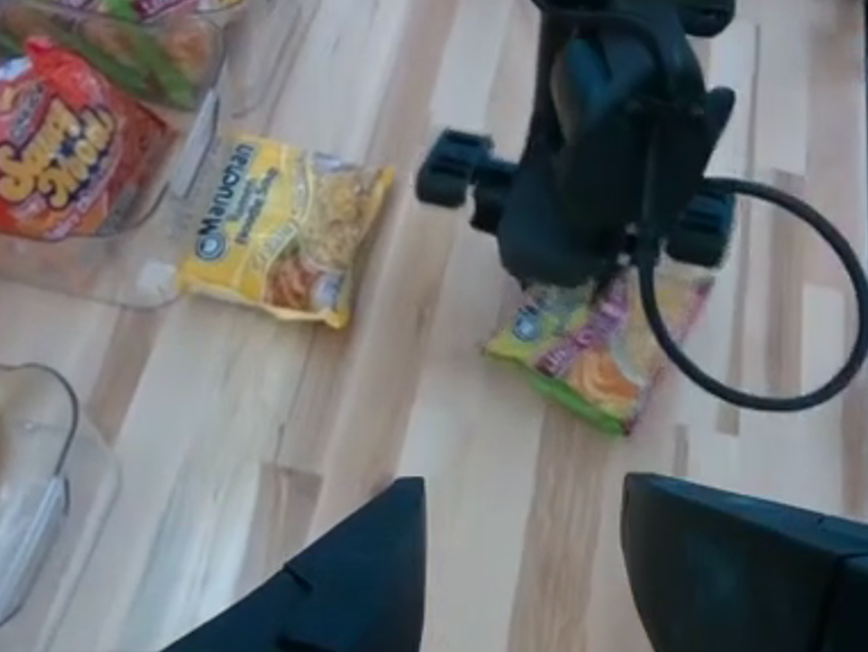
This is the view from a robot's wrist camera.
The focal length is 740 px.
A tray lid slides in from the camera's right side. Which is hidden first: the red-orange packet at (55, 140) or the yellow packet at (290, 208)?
the yellow packet
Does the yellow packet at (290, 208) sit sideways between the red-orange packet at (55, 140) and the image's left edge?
no
